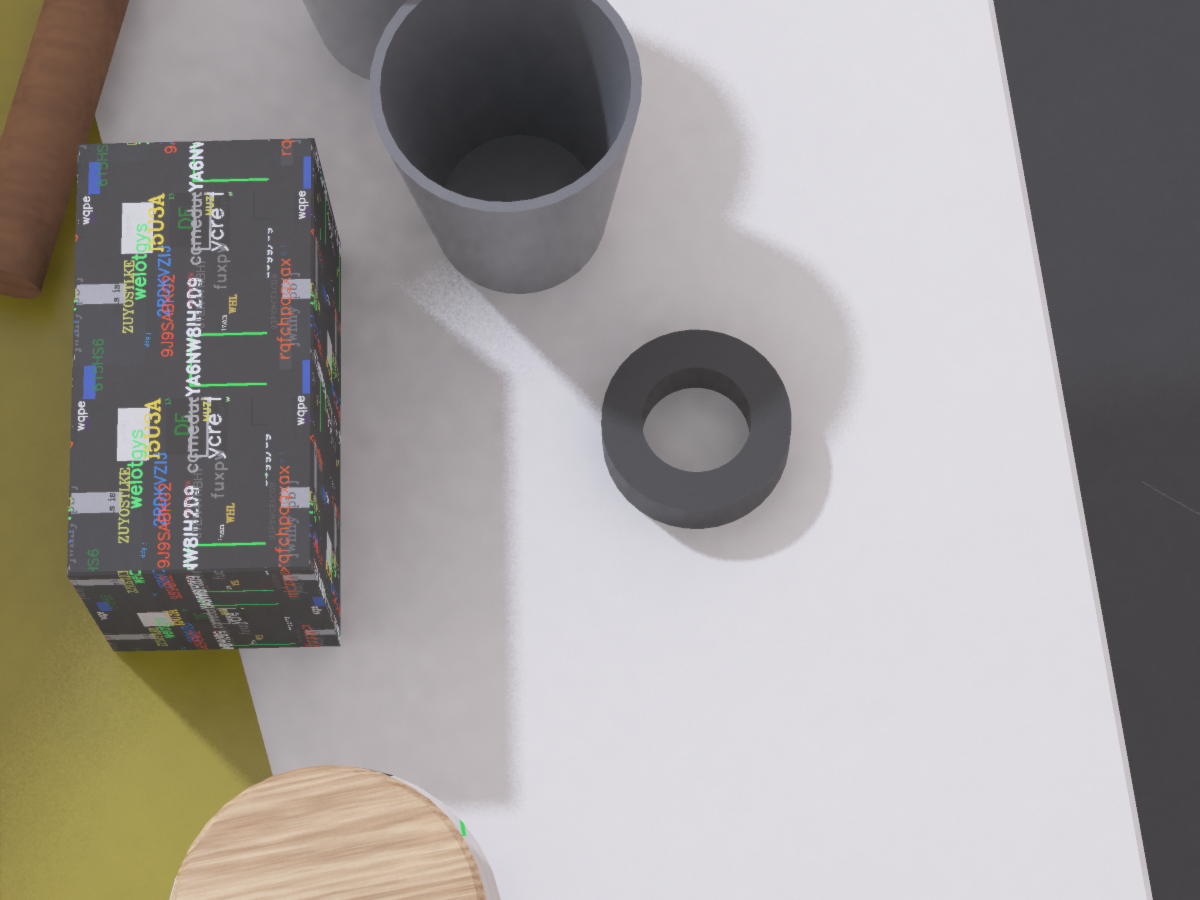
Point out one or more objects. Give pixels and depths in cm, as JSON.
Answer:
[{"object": "cup", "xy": [509, 129], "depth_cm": 106.5}, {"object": "box", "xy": [206, 396], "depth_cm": 95.9}]

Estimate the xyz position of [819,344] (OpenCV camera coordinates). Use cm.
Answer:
(6.6, -3.2, 105.1)

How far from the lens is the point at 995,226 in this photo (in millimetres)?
1061

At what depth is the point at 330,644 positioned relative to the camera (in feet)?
3.355

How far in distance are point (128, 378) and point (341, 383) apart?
0.103m

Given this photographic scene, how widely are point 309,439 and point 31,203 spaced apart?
0.144 m

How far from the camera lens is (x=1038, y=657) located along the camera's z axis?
1021 millimetres

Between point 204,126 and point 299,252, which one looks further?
point 204,126

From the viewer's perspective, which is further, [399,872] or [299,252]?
[299,252]

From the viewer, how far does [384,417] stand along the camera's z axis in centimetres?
104.7

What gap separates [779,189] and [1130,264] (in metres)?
0.780

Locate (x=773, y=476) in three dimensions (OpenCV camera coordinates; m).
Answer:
(0.050, 0.008, 1.023)

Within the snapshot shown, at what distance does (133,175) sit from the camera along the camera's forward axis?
0.979 m

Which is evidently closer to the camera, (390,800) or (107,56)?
(390,800)

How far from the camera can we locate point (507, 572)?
1032mm

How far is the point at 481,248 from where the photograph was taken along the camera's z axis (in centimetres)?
100.7

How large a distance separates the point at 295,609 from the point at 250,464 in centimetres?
5.2

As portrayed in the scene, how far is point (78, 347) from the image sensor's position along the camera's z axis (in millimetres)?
964
